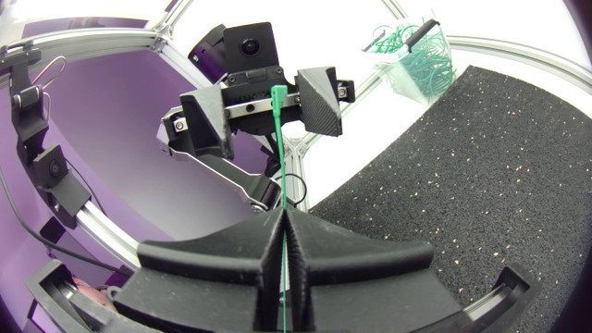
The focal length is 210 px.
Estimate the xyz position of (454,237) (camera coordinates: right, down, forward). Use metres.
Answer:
(0.233, 0.113, 0.207)

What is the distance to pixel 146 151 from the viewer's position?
149.4cm

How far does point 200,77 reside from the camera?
69.4 cm

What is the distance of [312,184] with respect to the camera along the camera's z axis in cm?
63.4

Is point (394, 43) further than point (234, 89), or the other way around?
point (394, 43)

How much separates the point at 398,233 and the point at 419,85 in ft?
1.063

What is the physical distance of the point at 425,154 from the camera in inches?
13.63

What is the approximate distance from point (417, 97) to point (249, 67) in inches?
17.91

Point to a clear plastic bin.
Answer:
(417, 55)

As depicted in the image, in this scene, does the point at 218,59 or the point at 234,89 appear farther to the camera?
the point at 218,59

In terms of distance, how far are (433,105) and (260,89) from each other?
435 millimetres

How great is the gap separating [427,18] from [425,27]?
92 millimetres

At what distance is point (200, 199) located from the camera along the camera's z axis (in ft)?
5.346

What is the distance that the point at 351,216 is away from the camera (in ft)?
1.335

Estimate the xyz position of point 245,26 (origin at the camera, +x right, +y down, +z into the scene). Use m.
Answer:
(-0.036, -0.112, 0.154)

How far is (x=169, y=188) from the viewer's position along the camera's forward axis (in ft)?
4.853

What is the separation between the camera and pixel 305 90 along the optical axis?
5.66 inches

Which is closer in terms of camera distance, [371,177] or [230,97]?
[230,97]
